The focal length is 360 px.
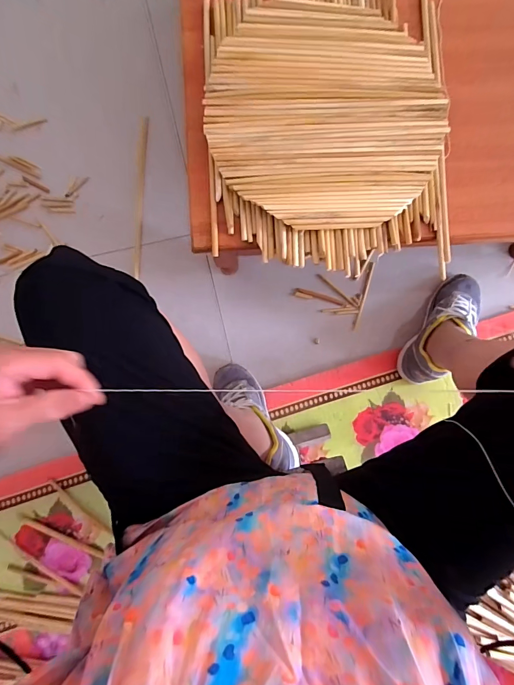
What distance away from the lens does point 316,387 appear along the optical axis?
72.1 cm

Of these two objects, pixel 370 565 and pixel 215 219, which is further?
pixel 215 219

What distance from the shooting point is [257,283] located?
0.74 meters

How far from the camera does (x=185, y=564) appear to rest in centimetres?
25.3

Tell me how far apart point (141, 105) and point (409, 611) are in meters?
0.95

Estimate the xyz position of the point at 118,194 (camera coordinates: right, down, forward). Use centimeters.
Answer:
(-29.0, -31.1, 76.7)

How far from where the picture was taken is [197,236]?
0.53 meters

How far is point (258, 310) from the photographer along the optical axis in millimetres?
745

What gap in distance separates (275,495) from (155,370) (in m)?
0.20

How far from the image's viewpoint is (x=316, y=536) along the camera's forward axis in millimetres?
297

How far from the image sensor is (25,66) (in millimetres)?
801

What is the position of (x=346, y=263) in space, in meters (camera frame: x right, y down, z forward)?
(0.131, -0.116, 0.510)

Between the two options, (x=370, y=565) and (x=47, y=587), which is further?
(x=47, y=587)

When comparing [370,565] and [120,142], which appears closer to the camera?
[370,565]

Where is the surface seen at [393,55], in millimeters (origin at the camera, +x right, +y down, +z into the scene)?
(204, -427, 515)

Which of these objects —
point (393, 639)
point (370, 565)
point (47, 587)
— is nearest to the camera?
point (393, 639)

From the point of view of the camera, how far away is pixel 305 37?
1.680 feet

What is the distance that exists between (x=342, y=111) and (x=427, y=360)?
44.3 centimetres

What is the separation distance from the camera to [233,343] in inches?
29.50

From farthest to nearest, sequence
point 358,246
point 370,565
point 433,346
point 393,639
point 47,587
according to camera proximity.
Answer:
1. point 47,587
2. point 433,346
3. point 358,246
4. point 370,565
5. point 393,639

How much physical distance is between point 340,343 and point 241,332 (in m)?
0.21

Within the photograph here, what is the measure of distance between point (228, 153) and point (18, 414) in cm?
42.7

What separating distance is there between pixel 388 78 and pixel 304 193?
0.709 ft
